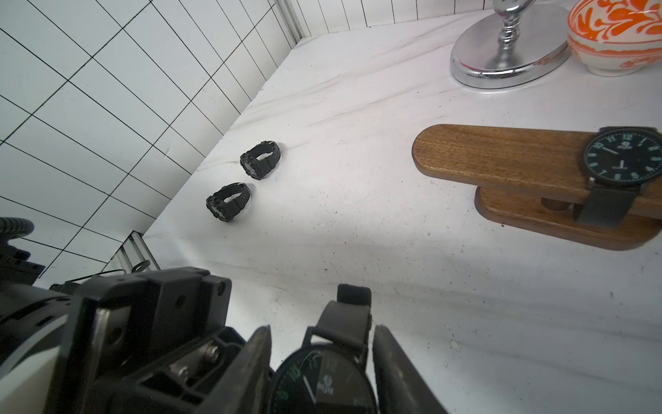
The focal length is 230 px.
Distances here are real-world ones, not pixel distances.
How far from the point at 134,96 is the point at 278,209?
43.5 cm

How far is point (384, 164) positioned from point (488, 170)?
16.4cm

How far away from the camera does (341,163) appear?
39.8cm

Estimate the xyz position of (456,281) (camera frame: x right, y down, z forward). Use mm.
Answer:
(142, 73, 243)

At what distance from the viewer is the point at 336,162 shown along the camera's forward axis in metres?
0.404

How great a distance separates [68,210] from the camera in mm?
497

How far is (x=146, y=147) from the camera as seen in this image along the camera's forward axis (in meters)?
0.566

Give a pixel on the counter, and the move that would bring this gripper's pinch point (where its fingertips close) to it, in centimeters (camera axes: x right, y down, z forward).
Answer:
[357,233], offset (5.0, -1.6, 22.5)

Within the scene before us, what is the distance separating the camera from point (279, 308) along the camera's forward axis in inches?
12.50

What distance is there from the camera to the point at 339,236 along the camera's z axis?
1.087 ft

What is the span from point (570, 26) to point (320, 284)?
0.406m

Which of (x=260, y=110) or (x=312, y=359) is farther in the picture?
(x=260, y=110)

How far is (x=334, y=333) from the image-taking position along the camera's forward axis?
0.285 feet

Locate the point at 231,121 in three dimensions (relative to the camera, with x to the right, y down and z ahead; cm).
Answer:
(-27.2, -23.9, 69.9)

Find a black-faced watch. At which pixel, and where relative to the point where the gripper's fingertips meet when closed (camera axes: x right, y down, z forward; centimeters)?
(319, 383), offset (-0.1, 0.6, -1.5)

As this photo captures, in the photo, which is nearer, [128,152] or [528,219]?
[528,219]

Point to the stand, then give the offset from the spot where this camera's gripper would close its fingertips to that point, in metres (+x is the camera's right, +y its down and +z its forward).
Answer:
(502,154), offset (0.157, -0.093, 0.106)

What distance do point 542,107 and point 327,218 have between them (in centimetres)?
30.7

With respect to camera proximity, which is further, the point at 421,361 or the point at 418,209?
the point at 418,209

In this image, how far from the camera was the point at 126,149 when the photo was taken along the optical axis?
0.540 meters
